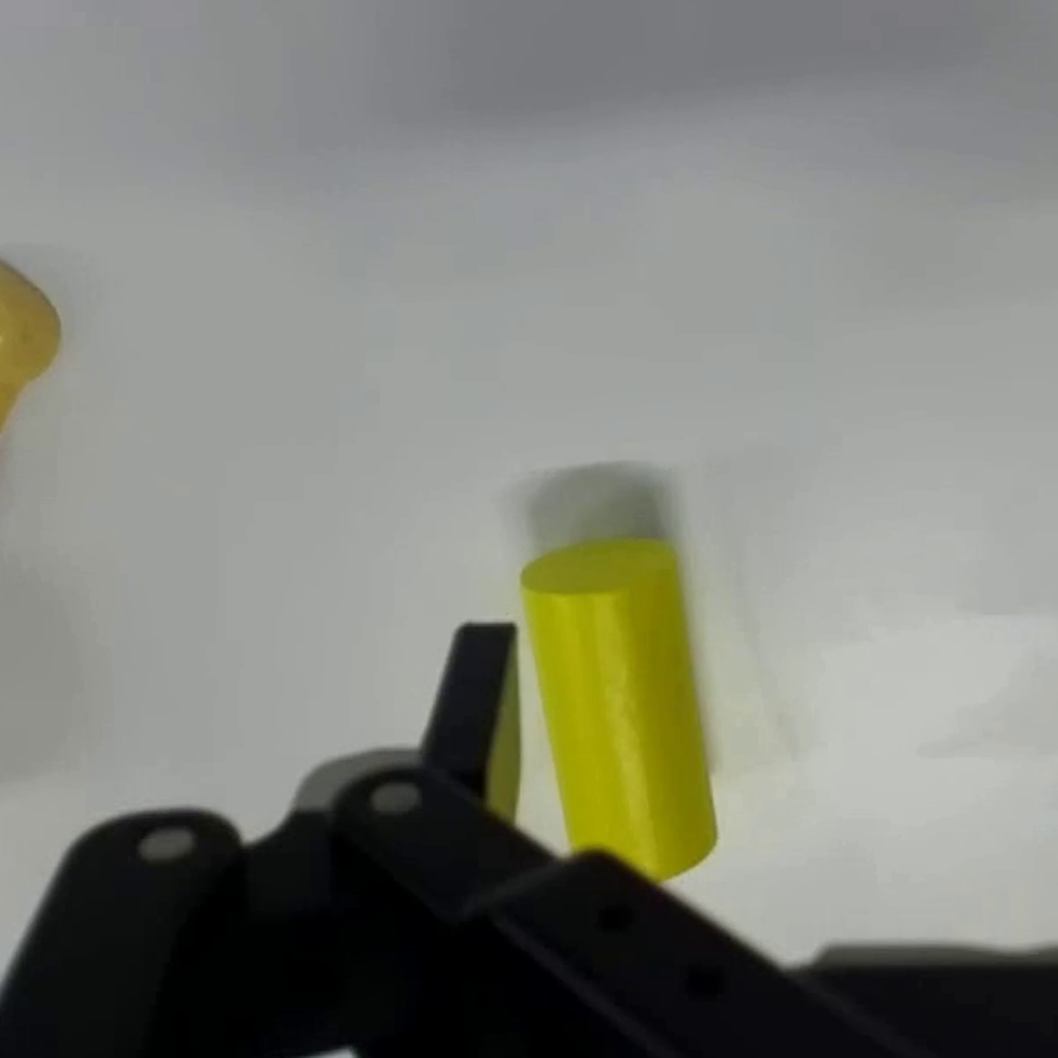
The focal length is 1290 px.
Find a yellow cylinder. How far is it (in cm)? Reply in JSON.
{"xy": [606, 622], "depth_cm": 21.9}
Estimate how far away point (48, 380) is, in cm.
24.0
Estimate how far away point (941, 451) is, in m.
0.24
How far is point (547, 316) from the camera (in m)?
0.23
